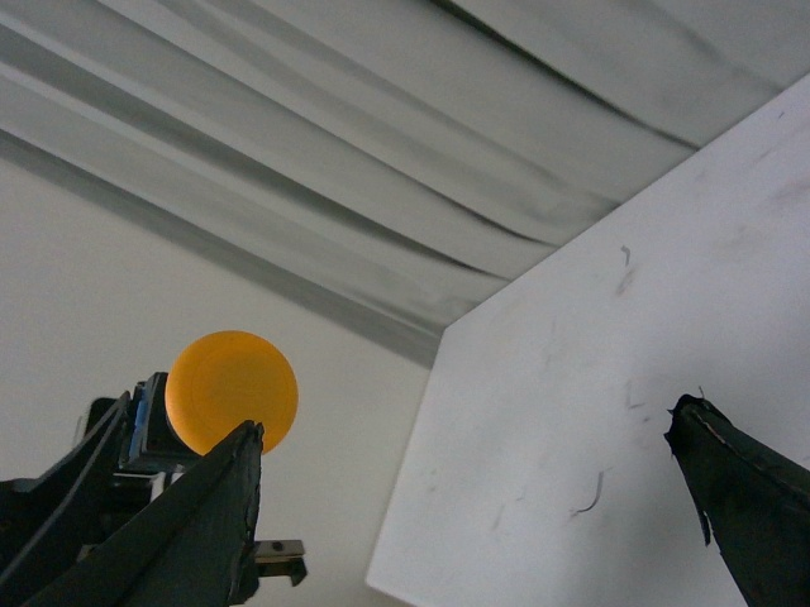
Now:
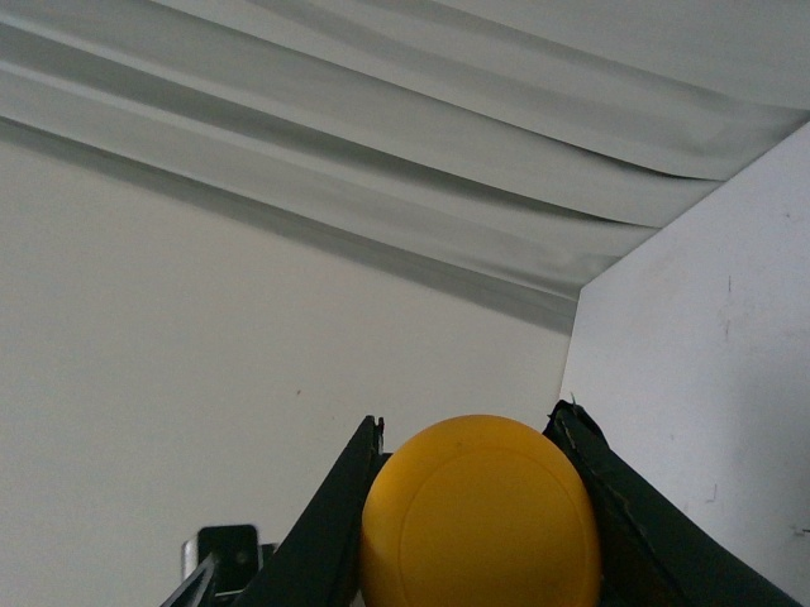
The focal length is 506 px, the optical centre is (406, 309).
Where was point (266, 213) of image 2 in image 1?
[154, 213]
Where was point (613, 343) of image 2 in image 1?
[464, 374]
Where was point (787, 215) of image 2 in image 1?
[595, 276]
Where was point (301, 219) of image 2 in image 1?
[190, 225]
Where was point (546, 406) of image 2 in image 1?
[402, 431]
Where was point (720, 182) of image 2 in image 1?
[556, 247]
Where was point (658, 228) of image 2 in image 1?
[510, 280]
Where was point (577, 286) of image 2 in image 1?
[442, 325]
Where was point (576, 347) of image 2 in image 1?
[434, 379]
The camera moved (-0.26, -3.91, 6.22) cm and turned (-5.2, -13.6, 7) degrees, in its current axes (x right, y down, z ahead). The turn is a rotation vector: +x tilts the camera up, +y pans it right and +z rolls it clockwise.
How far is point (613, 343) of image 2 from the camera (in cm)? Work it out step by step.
In image 1: (464, 374)
Lens distortion: small
Corrected for the turn = (464, 374) rotated by (5.2, 13.6, -7) degrees = (596, 315)
Parallax in y = 315 − 343 = -28 px
Pixels from centre = 315 − 309 = 6 px
Depth = (focal length × move down − pixels from centre × move ahead) ÷ parallax = (506 × (-3.91) − 6 × 6.22) ÷ (-28) = (-1978.46 − 37.32) ÷ (-28) = -2015.78 ÷ (-28) = 72.0 cm
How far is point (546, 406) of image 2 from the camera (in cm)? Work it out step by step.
In image 1: (402, 431)
Lens distortion: small
Corrected for the turn = (402, 431) rotated by (5.2, 13.6, -7) degrees = (535, 378)
Parallax in y = 378 − 406 = -28 px
Pixels from centre = 378 − 309 = 69 px
Depth = (focal length × move down − pixels from centre × move ahead) ÷ parallax = (506 × (-3.91) − 69 × 6.22) ÷ (-28) = (-1978.46 − 429.18) ÷ (-28) = -2407.64 ÷ (-28) = 86.0 cm
